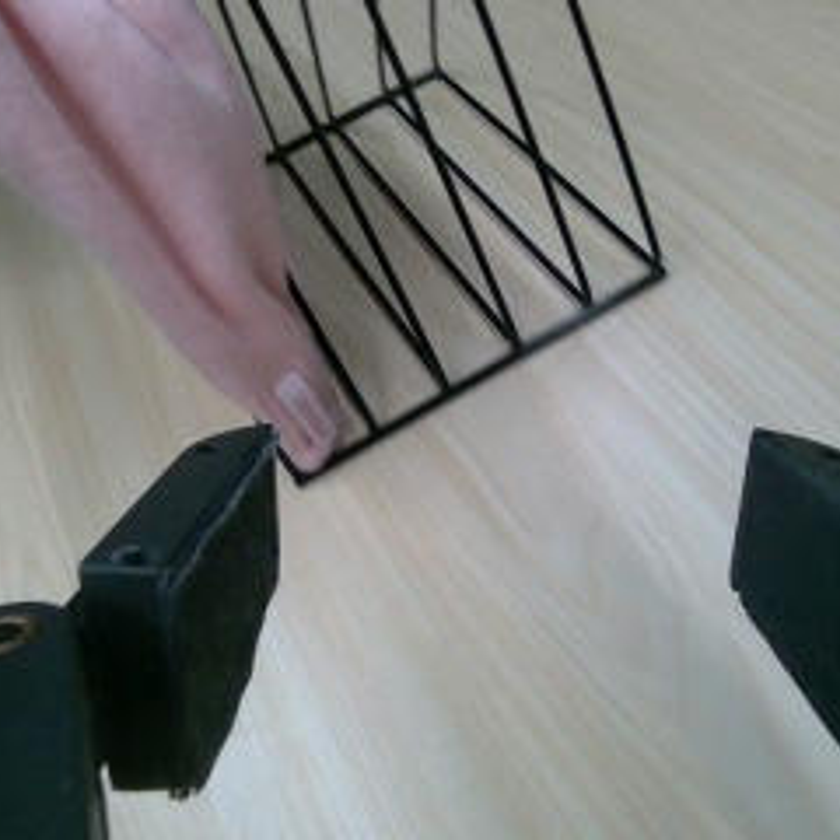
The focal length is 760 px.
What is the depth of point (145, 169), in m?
0.199
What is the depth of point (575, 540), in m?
0.242
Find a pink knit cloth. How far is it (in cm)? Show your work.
Pixel: (85, 85)
Endpoints: (93, 249), (244, 98)
Apparent size = √((244 - 93)² + (249 - 98)²) = 214 px
Physical size ≈ 5.8 cm
Distance = focal length × physical size / apparent size = 760 × 5.8 / 214 = 20.6 cm
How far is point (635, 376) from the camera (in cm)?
27.0
